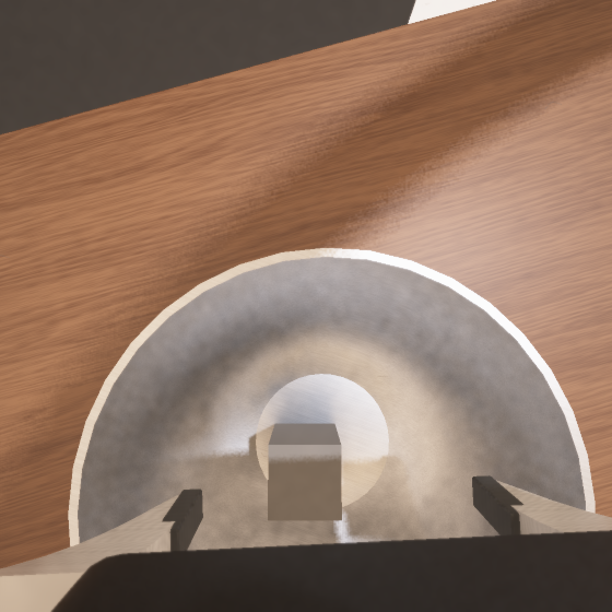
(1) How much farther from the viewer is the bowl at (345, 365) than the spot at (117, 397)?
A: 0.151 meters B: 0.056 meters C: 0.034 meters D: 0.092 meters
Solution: B: 0.056 meters
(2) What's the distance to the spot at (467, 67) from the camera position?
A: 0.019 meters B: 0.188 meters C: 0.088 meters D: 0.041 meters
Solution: B: 0.188 meters
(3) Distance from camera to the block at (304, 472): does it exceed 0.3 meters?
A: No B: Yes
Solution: A: No
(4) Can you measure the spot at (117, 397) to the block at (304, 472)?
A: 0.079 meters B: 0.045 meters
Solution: A: 0.079 meters
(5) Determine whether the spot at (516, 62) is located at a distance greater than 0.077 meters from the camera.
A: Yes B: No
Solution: A: Yes
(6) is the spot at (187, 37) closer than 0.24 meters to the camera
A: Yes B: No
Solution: B: No
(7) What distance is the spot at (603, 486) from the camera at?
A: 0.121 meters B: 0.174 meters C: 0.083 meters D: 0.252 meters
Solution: B: 0.174 meters
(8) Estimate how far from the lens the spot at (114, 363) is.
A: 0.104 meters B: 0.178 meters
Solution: B: 0.178 meters
